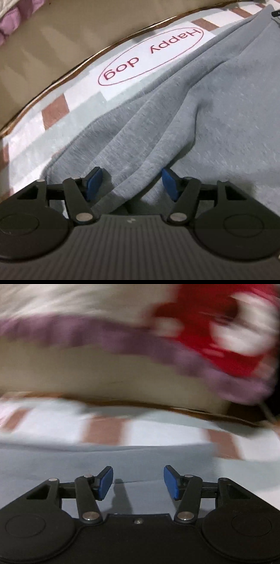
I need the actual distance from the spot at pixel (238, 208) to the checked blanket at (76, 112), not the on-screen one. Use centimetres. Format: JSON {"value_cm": 29.8}
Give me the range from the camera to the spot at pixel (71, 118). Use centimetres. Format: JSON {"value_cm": 28.8}
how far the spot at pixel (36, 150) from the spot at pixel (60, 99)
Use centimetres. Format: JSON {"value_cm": 12.6}
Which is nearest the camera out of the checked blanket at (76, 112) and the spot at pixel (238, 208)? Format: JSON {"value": "spot at pixel (238, 208)"}
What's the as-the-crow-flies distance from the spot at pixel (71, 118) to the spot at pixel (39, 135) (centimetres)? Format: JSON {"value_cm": 8.7}
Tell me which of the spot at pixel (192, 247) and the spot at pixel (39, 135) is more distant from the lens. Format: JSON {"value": "spot at pixel (39, 135)"}
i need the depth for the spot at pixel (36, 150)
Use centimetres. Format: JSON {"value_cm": 28.2}
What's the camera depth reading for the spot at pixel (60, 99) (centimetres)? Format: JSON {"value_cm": 31.8}
